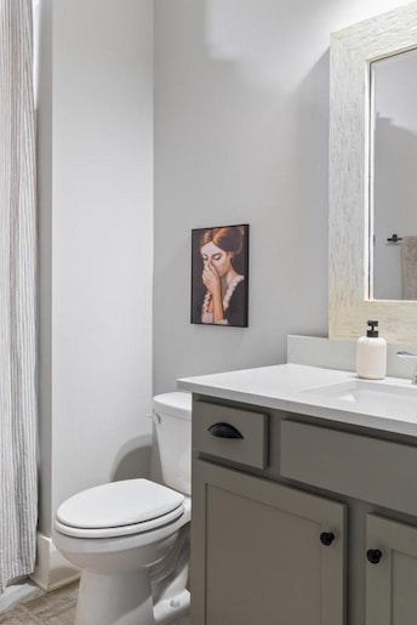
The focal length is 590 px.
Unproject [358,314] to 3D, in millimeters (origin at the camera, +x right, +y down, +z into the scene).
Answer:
(457, 4, 1852)

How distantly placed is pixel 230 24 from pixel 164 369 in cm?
142

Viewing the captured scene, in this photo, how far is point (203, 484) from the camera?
1.64 metres

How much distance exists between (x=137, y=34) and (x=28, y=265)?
1.13 meters

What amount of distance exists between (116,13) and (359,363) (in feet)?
5.71

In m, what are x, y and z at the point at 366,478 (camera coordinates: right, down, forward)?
(0.33, 0.34, 1.27)

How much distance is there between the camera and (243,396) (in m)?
1.49

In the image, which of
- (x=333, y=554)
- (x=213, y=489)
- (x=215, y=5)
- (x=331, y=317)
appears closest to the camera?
(x=333, y=554)

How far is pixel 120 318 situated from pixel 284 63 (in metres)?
1.18

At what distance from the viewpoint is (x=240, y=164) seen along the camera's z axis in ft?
7.28

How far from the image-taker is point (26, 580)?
90.3 inches

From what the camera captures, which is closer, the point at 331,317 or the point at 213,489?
the point at 213,489

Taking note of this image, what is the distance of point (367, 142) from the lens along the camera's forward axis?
1817 mm

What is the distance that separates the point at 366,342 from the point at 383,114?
691mm

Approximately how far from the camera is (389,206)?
1.80 m

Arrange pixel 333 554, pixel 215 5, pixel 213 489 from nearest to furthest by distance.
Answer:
pixel 333 554 → pixel 213 489 → pixel 215 5

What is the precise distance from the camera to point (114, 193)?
2.43 m

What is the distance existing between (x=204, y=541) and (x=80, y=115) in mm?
1621

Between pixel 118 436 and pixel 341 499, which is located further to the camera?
pixel 118 436

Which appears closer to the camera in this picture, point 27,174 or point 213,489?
point 213,489

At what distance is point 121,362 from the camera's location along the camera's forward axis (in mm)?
2496

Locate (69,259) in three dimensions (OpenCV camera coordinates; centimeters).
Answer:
(-55, -21, 228)

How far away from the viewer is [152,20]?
2.55 meters
